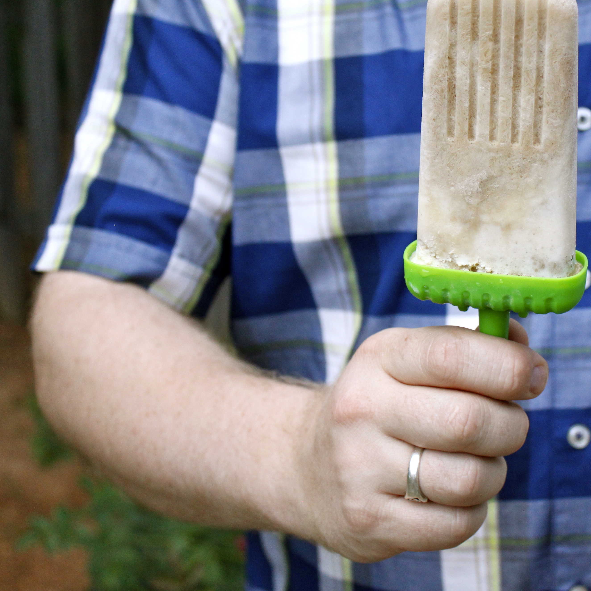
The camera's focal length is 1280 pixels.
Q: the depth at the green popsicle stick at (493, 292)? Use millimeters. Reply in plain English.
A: Looks like 474 millimeters.
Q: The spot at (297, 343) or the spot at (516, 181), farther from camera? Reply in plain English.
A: The spot at (297, 343).
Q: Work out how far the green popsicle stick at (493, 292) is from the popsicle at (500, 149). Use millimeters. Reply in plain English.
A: approx 53 millimeters
